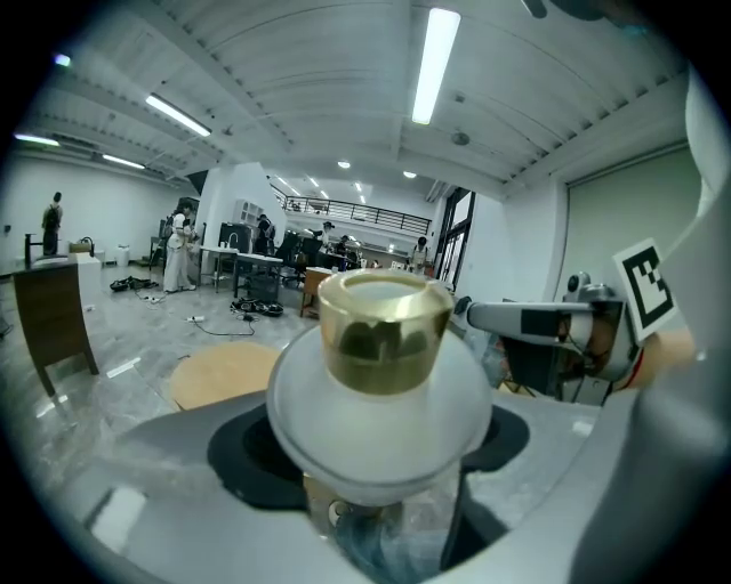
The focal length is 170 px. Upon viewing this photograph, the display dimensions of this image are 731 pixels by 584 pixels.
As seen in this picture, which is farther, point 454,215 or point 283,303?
point 454,215

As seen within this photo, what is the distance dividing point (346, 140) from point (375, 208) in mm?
4170

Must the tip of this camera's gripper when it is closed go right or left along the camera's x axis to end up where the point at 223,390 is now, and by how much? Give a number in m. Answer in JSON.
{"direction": "left", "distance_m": 0.504}

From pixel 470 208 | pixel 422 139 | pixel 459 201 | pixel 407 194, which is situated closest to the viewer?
pixel 422 139

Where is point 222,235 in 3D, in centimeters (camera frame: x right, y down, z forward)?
(-296.9, -121.7, 272.6)

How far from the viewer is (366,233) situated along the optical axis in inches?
248.07

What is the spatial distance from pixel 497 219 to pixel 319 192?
629.6cm

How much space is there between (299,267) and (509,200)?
12.210 feet

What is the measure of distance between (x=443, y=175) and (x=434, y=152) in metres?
0.361

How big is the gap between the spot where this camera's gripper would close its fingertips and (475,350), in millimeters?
1926

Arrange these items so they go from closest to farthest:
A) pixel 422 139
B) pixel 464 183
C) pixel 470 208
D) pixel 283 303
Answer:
pixel 422 139
pixel 464 183
pixel 283 303
pixel 470 208

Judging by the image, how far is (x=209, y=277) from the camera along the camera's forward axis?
273.1 cm

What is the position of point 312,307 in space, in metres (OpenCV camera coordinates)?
(-0.899, 0.179, 2.598)

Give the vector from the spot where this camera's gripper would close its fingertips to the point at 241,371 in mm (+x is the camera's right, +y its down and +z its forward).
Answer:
(-513, 244, 443)

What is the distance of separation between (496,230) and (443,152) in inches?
58.15

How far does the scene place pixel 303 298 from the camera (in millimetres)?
2359

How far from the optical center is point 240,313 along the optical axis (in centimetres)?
196.3

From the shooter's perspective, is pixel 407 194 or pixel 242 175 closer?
pixel 242 175

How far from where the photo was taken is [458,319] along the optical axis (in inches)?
107.25

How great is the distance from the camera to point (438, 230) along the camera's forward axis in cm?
595.0

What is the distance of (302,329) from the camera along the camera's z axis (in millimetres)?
2067

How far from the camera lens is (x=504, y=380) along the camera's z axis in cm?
132.0

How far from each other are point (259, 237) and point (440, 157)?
4537 millimetres

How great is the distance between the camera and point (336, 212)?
626.4cm

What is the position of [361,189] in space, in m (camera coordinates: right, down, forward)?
(-0.330, -4.049, 5.939)

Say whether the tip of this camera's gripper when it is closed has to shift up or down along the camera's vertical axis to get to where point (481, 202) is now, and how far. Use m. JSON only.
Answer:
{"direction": "up", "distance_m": 1.955}

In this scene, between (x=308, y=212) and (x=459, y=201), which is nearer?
(x=459, y=201)
